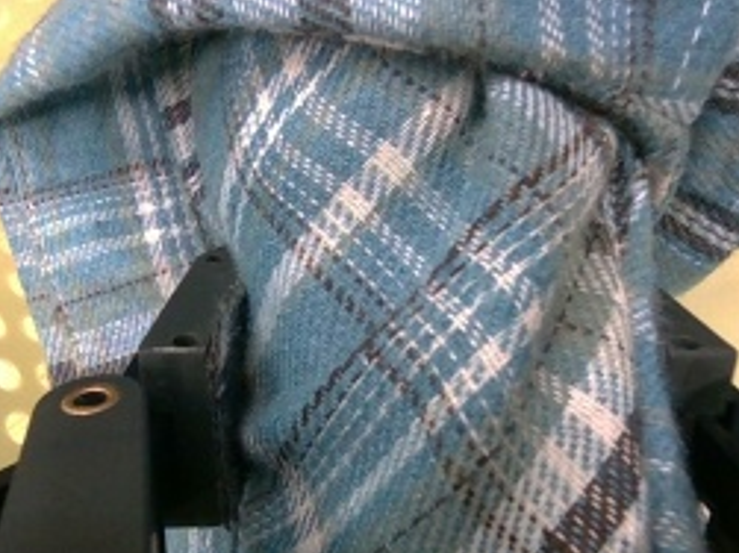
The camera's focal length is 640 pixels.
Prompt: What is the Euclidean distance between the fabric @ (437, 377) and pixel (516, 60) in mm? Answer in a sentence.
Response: That's roughly 40 mm.

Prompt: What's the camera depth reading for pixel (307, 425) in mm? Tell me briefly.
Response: Roughly 81 mm.

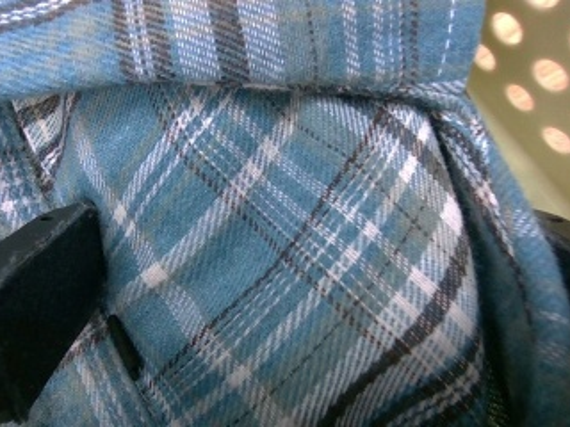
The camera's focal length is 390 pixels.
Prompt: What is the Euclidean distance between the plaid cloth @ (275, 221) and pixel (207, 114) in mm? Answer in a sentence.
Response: That's roughly 26 mm.

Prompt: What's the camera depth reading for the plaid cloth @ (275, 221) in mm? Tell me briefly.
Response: Roughly 74 mm.

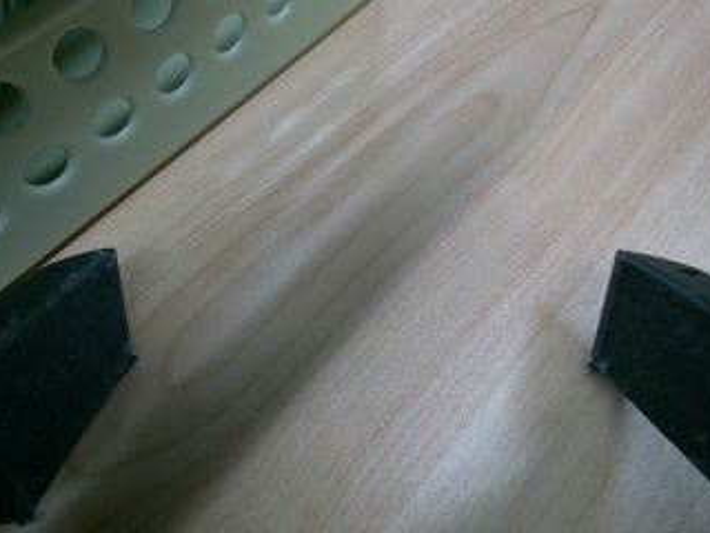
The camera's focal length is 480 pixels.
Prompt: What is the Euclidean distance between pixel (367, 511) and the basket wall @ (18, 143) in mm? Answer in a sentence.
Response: That's roughly 86 mm.

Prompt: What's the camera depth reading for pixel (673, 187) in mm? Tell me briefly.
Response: Roughly 118 mm.

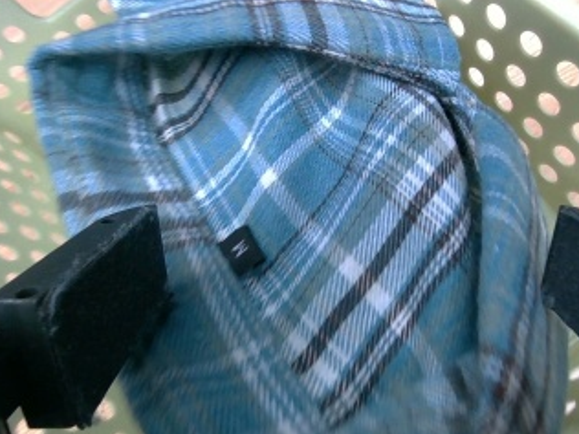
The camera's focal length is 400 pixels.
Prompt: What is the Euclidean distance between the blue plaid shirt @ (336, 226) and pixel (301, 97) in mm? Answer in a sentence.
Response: That's roughly 41 mm.

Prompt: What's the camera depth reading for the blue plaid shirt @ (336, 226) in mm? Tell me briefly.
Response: Roughly 105 mm.

